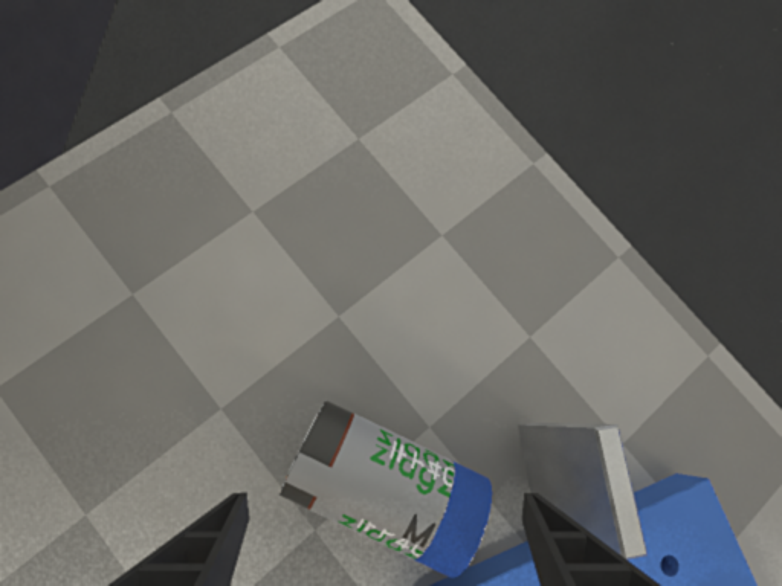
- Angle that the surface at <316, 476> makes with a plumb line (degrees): 71
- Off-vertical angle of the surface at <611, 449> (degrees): 90
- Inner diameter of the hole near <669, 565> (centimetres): 0.7
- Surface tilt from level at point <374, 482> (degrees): 1
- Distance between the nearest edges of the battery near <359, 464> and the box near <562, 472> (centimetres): 2.0
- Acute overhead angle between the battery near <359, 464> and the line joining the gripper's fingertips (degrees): 25
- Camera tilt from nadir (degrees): 15
